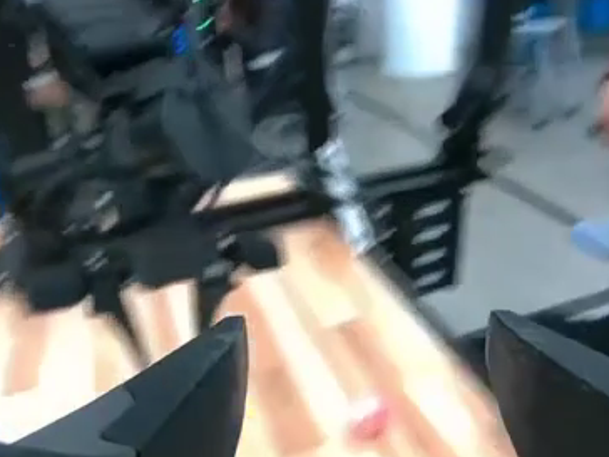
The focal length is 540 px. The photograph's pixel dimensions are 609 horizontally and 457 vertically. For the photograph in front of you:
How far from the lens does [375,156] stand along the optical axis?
10.703 ft

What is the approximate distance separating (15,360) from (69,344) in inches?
2.03

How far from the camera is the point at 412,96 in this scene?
440.2cm

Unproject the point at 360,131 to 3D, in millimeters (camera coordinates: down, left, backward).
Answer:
(-658, -383, -3705)

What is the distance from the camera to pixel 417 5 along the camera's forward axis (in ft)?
15.043

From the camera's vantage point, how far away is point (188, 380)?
7.6 cm

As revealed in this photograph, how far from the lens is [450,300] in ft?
6.629

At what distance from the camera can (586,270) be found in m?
2.133

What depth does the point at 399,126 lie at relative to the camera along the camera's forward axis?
372.6 centimetres

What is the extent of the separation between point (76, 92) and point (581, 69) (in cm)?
522.4

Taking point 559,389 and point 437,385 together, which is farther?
point 437,385

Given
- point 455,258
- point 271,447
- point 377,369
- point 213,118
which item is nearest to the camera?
point 213,118

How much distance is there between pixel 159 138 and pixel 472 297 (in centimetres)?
187.8

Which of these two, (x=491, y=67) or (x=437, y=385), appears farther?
(x=491, y=67)

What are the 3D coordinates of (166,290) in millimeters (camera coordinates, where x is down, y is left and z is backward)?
(73, 162, -637)

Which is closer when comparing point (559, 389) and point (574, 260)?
point (559, 389)

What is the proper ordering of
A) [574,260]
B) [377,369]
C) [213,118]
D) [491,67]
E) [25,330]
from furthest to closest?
[574,260], [491,67], [25,330], [377,369], [213,118]

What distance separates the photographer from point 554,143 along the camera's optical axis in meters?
3.438

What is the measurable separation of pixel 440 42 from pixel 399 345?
4.689 meters

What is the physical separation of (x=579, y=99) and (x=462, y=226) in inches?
155.82

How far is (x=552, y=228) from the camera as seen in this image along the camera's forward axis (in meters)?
2.463

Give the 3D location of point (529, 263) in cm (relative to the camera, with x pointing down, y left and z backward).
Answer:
(14.6, -92.9, -221.2)

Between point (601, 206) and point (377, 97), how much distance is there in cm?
221.4
